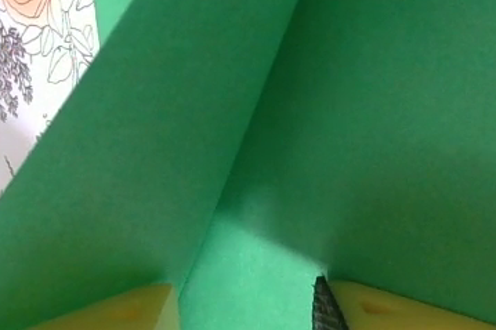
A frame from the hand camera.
Find the left/right offset of the smooth bright-green paper sheet at [419, 145] relative to the tips of the gripper. Answer in m. Leave out the unit. Positive means right.
+0.022
